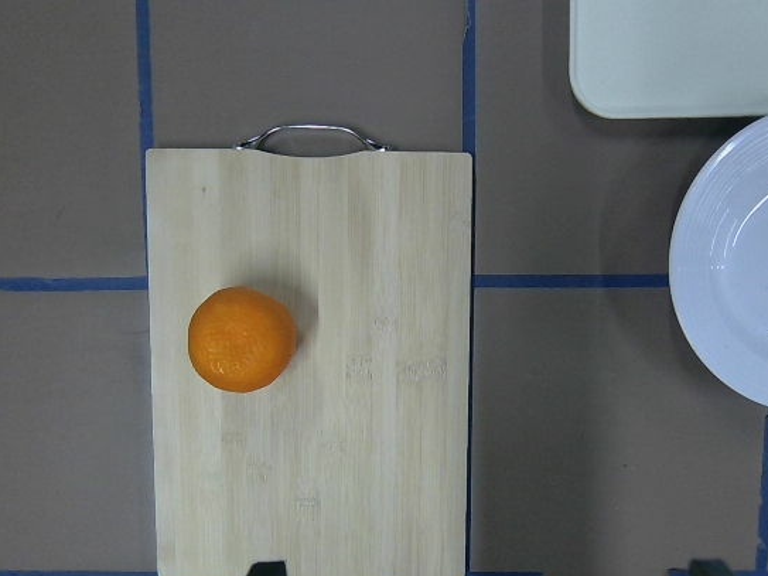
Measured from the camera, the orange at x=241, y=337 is 43 cm away.
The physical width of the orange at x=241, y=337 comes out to 7 cm.
